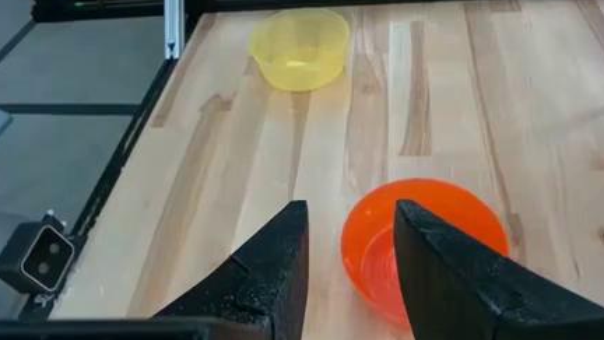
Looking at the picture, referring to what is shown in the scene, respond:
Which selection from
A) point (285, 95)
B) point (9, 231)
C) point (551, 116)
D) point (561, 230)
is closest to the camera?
point (561, 230)

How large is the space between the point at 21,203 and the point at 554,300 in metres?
1.893

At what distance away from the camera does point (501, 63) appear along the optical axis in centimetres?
51.0

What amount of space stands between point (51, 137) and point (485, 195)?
74.63 inches

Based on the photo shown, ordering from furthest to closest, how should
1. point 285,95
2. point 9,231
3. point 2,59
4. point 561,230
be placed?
point 2,59
point 9,231
point 285,95
point 561,230

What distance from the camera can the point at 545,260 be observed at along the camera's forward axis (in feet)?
1.151

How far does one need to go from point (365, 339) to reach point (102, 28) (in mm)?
2508

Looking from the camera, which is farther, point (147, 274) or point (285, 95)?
point (285, 95)

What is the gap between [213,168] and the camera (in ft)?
1.532

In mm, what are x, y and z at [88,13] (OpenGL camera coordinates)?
(-333, 245, -711)

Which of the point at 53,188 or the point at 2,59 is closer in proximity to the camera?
the point at 53,188

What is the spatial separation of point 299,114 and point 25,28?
265.0 centimetres

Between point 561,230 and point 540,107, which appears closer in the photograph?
point 561,230

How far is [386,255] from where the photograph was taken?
373 millimetres

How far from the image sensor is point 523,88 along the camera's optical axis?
18.77 inches

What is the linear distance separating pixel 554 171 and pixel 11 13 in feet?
10.340

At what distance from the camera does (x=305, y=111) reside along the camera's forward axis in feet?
1.653

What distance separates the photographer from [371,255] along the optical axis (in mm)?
375

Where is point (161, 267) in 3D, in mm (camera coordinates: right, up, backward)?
(-120, -84, -400)

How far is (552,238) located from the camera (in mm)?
362

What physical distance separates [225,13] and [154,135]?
0.253 metres

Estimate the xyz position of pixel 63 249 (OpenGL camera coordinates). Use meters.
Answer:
(-0.203, -0.068, -0.398)

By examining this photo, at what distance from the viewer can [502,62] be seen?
1.670 feet
